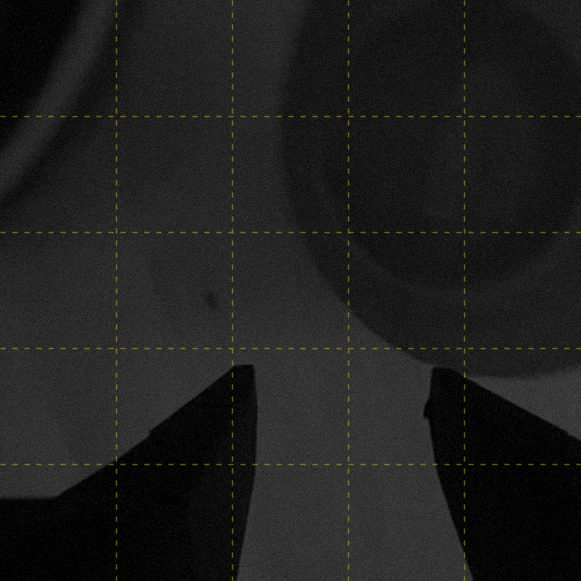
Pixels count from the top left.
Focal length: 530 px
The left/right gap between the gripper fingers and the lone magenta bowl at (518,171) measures 64 millimeters right.
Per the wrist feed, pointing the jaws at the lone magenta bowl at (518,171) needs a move up.
